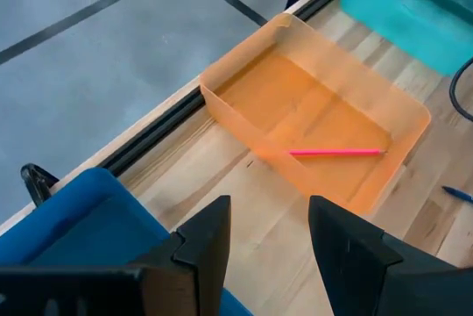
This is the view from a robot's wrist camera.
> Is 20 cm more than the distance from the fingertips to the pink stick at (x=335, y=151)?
No.
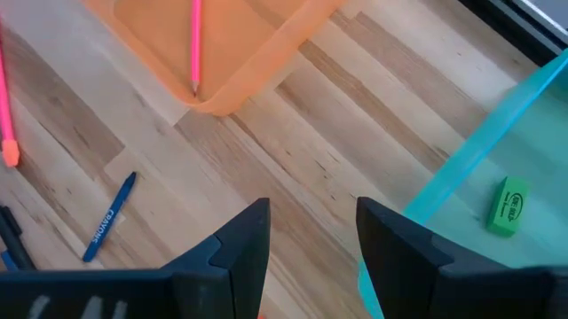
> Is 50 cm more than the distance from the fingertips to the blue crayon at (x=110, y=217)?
Yes.
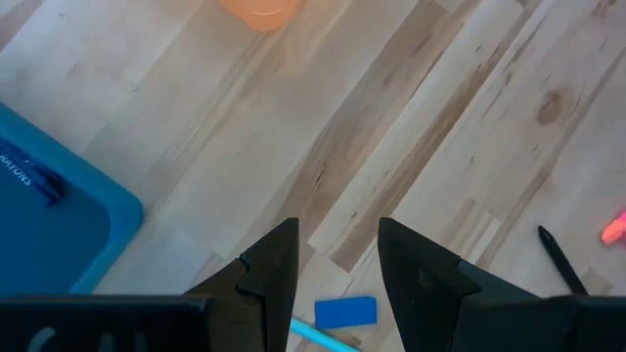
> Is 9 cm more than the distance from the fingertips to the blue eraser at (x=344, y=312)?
No.
